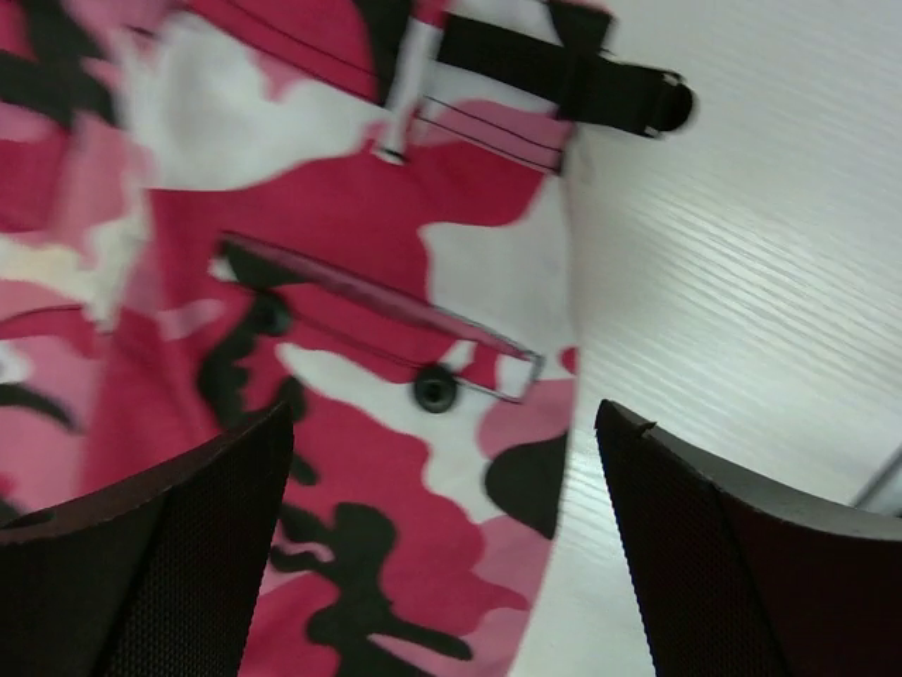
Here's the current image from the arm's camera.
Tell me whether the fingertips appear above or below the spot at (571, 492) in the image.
above

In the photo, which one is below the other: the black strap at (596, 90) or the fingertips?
the fingertips

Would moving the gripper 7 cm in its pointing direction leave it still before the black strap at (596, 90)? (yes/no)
yes

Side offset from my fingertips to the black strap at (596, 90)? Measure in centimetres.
5.0 right

